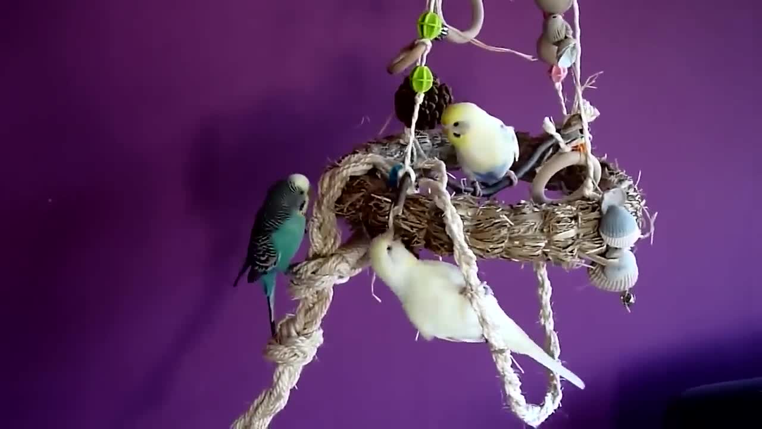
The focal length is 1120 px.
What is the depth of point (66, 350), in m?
1.112
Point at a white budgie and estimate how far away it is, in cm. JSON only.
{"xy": [447, 301], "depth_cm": 87.0}
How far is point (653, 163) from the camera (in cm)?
125.0
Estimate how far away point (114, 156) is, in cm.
108.3
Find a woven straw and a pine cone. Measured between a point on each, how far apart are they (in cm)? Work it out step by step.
Woven straw: at (489, 217), depth ~ 85.5 cm
Pine cone: at (426, 107), depth ~ 97.2 cm
Gap across the image ~ 10.4 cm
Depth gap = 97.2 - 85.5 = 11.7 cm
Straight-line distance = sqrt(gap across the image**2 + depth gap**2) = sqrt(10.4**2 + 11.7**2) = 15.7 cm
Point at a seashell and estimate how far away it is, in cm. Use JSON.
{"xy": [615, 271], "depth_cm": 88.3}
